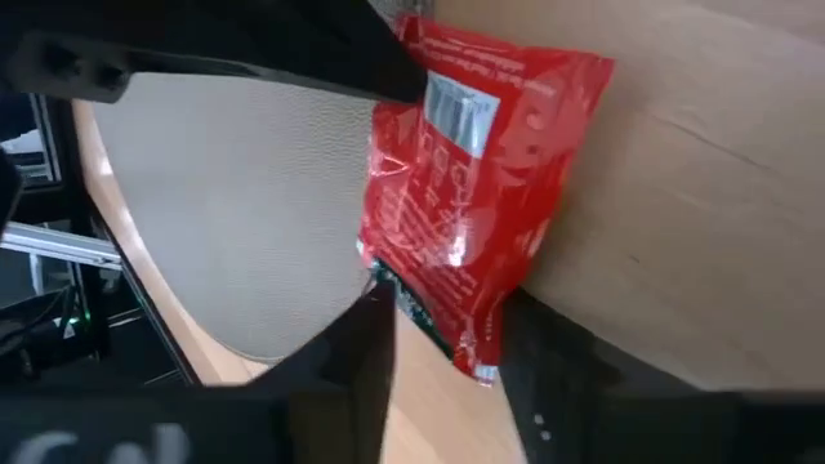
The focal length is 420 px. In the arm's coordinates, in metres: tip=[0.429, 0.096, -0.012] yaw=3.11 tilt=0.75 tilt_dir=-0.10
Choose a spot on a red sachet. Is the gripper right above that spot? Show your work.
Red sachet: at (473, 148)
Spot straight below the gripper: (451, 302)
Offset right in the picture ≈ 0.014 m
Offset up in the picture ≈ 0.041 m
Picture right, in the arm's axes = (cos(yaw), sin(yaw)) = (cos(3.11), sin(3.11)) = (-1.000, 0.032)
Picture up, in the arm's axes = (-sin(yaw), cos(yaw)) = (-0.032, -1.000)
Move = offset right * picture right + offset up * picture up = 0.014 * (-1.000, 0.032) + 0.041 * (-0.032, -1.000) = (-0.015, -0.041) m
Target = tip + move = (0.429, 0.096) + (-0.015, -0.041) = (0.414, 0.055) m
Length of the move = sqrt((-0.015)^2 + (-0.041)^2) = 0.044 m
Lined up (within 0.02 m)? 0.044 >= 0.02, so no
